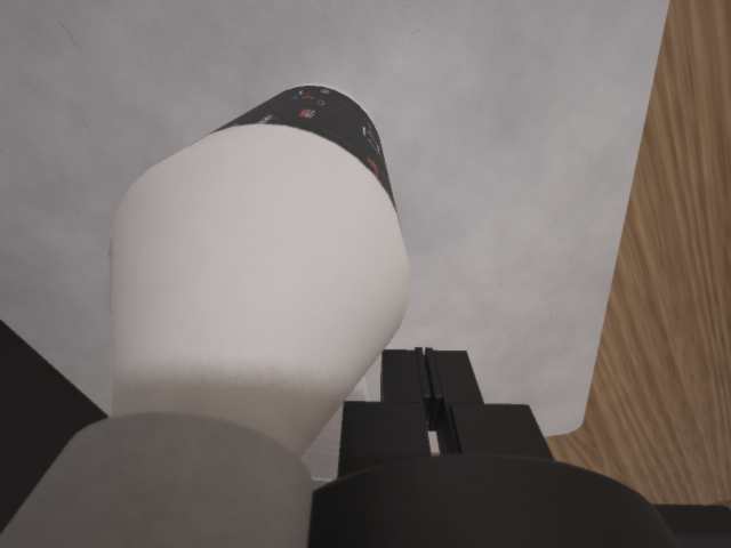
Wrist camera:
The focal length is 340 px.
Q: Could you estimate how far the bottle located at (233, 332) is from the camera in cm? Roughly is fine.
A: Roughly 4 cm
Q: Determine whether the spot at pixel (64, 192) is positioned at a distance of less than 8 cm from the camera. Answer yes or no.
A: No
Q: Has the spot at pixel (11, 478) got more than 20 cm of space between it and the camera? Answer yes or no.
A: Yes
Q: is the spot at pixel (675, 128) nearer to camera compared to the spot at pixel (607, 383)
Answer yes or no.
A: Yes
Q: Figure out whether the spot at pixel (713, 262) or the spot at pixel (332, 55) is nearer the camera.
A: The spot at pixel (332, 55)
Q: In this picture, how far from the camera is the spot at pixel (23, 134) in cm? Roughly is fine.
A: Roughly 17 cm
